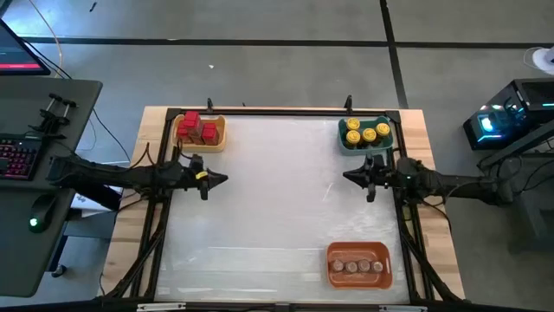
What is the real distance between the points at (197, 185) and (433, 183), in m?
0.741
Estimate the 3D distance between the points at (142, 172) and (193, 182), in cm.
15.6
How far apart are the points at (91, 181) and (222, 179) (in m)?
0.402
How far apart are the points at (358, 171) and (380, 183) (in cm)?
7.7
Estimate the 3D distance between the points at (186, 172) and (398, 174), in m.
0.668
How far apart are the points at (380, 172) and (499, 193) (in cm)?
35.3
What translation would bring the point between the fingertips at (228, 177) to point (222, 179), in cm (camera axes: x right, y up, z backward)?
-1.6, -0.8, 1.2
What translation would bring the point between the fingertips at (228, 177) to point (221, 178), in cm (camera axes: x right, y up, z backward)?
-2.0, -0.1, 1.9
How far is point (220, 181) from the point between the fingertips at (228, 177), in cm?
3.2
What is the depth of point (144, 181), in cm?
84.7
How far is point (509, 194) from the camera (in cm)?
83.4
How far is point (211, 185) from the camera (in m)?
0.929
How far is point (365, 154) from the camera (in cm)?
93.9
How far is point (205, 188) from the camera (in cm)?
84.5
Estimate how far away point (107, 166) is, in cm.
82.1
